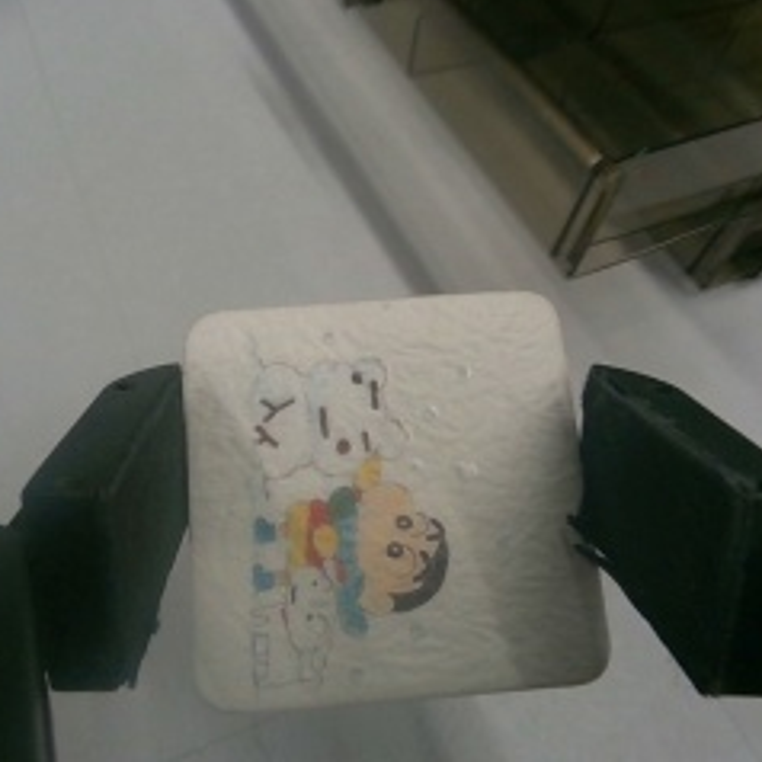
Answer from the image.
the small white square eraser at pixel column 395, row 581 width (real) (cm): 4.9
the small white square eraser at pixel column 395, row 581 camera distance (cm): 8.6
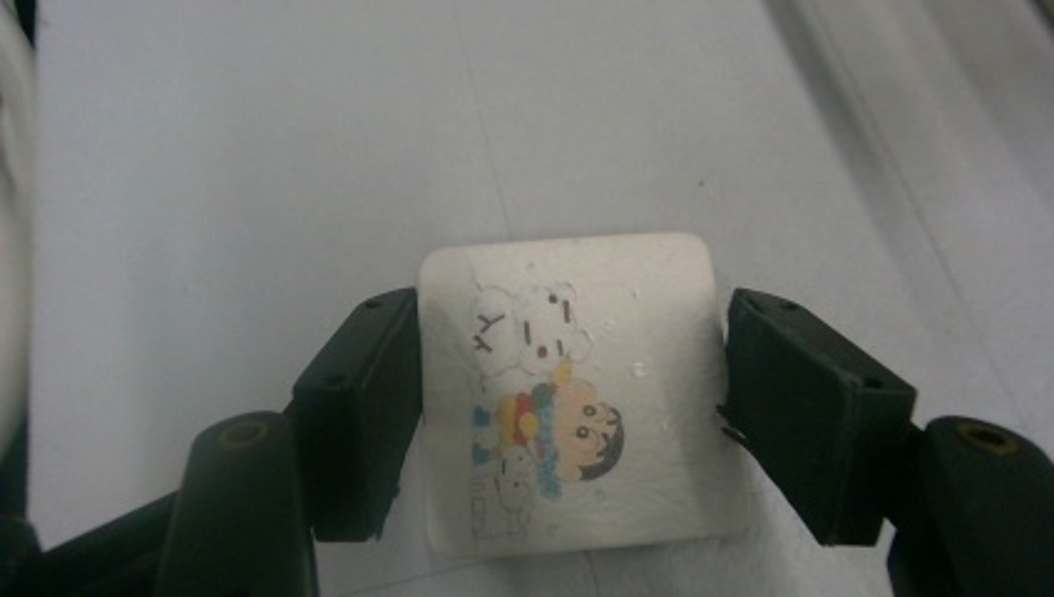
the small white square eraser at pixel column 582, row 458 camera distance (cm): 8.5
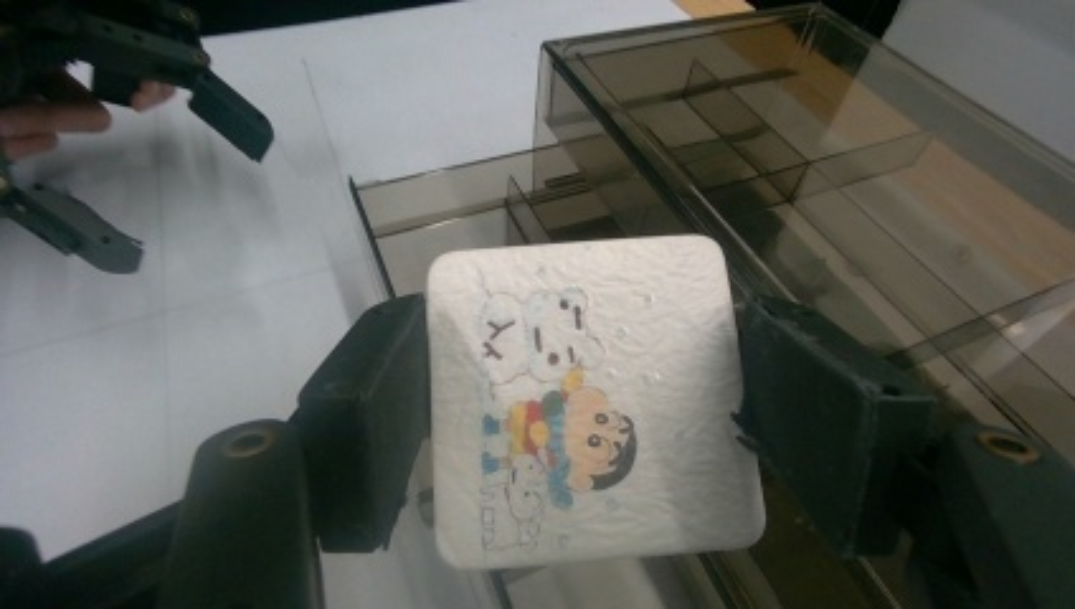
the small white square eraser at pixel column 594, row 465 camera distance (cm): 8.7
